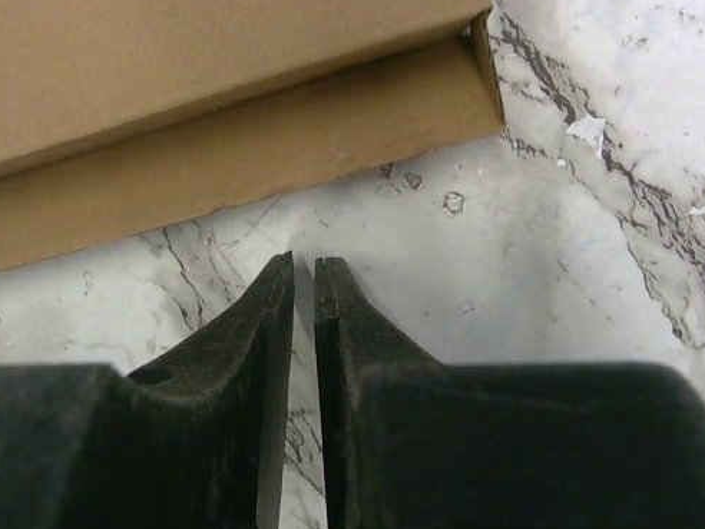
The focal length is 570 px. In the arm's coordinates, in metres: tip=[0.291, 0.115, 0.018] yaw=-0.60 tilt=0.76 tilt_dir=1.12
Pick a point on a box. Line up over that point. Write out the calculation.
Box: at (72, 0)
Where the gripper would land: (308, 260)
Error right in the image ≈ -0.046 m
Error up in the image ≈ 0.063 m
Image right, in the arm's axes = (cos(yaw), sin(yaw)) = (cos(-0.60), sin(-0.60)) = (0.825, -0.565)
Image up, in the arm's axes = (-sin(yaw), cos(yaw)) = (0.565, 0.825)
Move = error right * image right + error up * image up = -0.046 * (0.825, -0.565) + 0.063 * (0.565, 0.825) = (-0.002, 0.078) m
Target = tip + move = (0.291, 0.115) + (-0.002, 0.078) = (0.289, 0.193) m
Length of the move = sqrt((-0.002)^2 + 0.078^2) = 0.078 m
Lined up before the move (within 0.02 m)? 0.078 >= 0.02, so no
